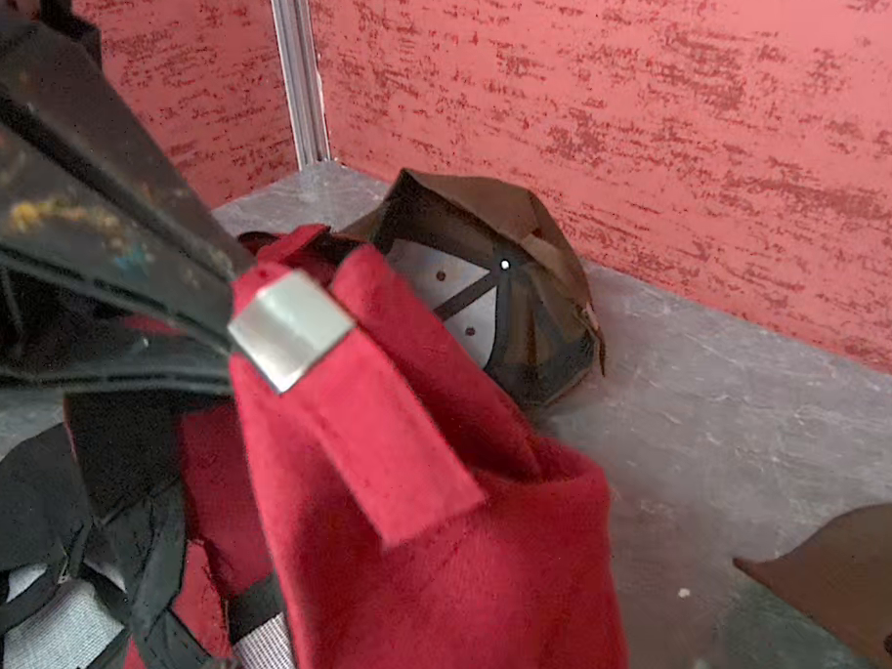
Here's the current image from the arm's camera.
Would you mind estimating how wide the buckle at <289, 328> is (cm)? Roughly is fine. Use a full sentence.
The real width of the buckle at <289, 328> is roughly 2 centimetres.
how far away is the buckle at <289, 328> from the camera in this shot
(Unit: cm) Roughly is fine. Use a full sentence.
In camera coordinates, the buckle at <289, 328> has a depth of 12 centimetres.
